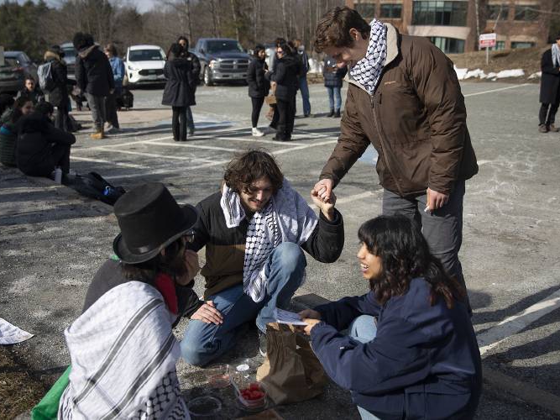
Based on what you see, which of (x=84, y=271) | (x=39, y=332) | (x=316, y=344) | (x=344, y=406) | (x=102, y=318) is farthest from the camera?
(x=84, y=271)

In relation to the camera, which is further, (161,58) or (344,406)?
(161,58)

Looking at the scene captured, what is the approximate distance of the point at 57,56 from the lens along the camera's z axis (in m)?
11.3

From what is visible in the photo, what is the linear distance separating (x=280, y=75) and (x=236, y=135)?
1.58 metres

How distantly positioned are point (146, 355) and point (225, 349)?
137 cm

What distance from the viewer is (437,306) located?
210 centimetres

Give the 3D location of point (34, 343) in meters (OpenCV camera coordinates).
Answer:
(-1.47, 0.80, 3.48)

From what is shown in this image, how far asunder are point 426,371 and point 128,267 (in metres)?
1.16

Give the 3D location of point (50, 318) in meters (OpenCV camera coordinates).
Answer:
(-1.50, 0.71, 3.79)

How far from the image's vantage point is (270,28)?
44527 mm

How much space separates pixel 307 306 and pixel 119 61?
11.6 m

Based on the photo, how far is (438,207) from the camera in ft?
9.98

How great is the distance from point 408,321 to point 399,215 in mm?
517

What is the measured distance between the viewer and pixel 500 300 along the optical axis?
4173 mm

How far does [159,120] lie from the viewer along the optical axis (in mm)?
13751

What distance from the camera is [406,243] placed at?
7.29 feet

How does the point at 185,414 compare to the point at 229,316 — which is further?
the point at 229,316

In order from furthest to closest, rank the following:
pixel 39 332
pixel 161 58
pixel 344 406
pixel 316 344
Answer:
pixel 161 58, pixel 39 332, pixel 344 406, pixel 316 344

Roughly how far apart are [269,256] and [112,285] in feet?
4.47

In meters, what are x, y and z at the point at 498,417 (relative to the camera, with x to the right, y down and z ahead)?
(1.04, 0.99, 2.79)

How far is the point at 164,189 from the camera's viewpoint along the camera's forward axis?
2.20 meters

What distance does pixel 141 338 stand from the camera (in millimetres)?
1987
